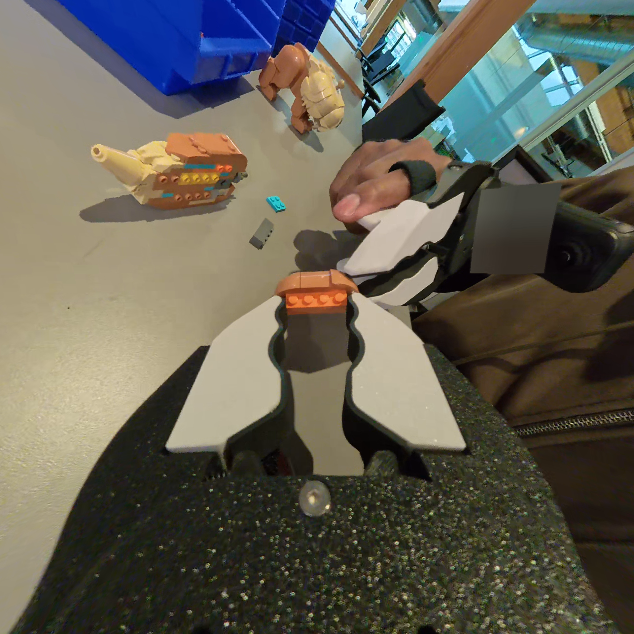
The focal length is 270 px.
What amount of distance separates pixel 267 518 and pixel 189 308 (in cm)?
13.5

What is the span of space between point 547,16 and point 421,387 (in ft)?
19.339

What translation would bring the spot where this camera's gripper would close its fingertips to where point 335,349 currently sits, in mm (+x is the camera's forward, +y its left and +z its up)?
(80, -16, -37)

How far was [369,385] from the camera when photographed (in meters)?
0.078

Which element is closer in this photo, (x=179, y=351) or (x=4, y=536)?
(x=4, y=536)

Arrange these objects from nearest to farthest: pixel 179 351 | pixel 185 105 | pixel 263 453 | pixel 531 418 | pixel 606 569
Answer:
1. pixel 263 453
2. pixel 179 351
3. pixel 606 569
4. pixel 531 418
5. pixel 185 105

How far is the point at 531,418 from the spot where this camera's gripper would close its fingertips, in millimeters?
213

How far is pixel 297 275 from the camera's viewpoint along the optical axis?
13.9 centimetres

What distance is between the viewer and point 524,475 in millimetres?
57

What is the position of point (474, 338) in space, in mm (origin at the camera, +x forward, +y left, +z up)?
(282, -167, -23)

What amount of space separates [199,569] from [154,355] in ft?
0.373

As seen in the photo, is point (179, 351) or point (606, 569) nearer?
point (179, 351)

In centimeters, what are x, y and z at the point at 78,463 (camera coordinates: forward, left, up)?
(10.0, 8.9, -5.5)

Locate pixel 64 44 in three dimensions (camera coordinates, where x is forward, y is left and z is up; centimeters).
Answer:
(19.0, 18.1, 19.5)

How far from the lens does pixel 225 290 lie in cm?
18.1

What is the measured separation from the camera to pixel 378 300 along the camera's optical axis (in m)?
0.155

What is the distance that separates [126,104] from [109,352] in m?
0.201

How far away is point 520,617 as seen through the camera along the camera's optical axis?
1.47 inches

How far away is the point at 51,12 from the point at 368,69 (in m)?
5.166

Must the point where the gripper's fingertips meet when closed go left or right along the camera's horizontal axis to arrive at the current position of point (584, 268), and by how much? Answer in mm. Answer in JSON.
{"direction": "right", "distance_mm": 165}

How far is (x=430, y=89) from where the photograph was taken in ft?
4.420

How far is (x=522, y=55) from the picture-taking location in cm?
365.9

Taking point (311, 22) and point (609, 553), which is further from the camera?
point (311, 22)

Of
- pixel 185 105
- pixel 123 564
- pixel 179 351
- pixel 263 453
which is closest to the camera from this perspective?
pixel 123 564

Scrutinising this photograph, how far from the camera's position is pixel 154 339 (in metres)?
0.137

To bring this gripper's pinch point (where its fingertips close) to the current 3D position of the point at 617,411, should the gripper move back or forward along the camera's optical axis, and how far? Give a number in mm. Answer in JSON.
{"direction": "forward", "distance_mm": 42}

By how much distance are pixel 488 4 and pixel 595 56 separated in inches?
122.74
